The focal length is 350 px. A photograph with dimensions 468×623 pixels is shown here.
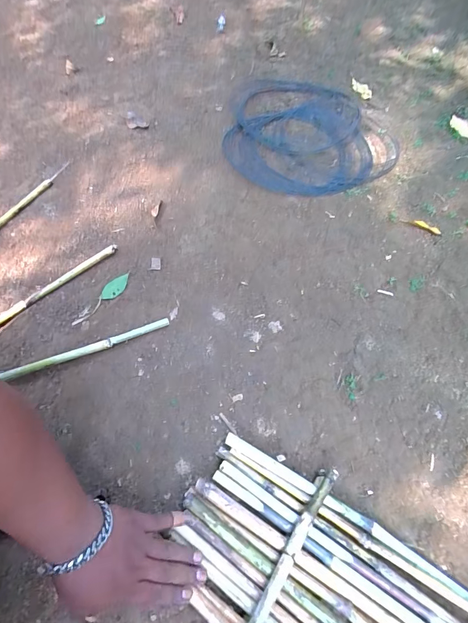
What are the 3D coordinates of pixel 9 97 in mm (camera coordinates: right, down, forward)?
(-661, -631, 1012)

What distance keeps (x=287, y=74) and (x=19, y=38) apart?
0.910m

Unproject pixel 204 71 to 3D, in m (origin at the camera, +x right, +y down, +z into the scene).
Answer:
(-0.092, -0.730, 1.058)

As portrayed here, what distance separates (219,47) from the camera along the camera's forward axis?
3.725 ft

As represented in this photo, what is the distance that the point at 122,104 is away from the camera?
972 millimetres

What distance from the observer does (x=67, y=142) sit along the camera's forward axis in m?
0.888

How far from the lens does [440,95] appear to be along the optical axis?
1.085 metres

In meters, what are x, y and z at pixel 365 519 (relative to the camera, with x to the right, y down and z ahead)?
(0.184, 0.291, 0.503)

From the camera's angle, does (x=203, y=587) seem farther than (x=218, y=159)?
No

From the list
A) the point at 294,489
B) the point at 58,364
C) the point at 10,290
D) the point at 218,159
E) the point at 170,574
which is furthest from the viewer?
the point at 218,159

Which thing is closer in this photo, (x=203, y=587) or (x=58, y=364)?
(x=203, y=587)

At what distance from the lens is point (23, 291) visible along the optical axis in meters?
0.664

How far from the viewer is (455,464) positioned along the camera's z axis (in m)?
0.569

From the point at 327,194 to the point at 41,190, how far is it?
66.6 cm

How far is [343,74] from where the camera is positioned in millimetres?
1112

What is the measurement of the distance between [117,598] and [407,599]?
36.5 centimetres

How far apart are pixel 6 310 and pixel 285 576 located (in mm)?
624

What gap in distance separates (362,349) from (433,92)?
95.0cm

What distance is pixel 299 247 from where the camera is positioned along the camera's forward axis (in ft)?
2.460

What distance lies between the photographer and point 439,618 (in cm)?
45.9

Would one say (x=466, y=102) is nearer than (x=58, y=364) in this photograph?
No

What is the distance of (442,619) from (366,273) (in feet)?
1.762

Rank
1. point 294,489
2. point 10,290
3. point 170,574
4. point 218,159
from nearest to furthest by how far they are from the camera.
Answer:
1. point 170,574
2. point 294,489
3. point 10,290
4. point 218,159
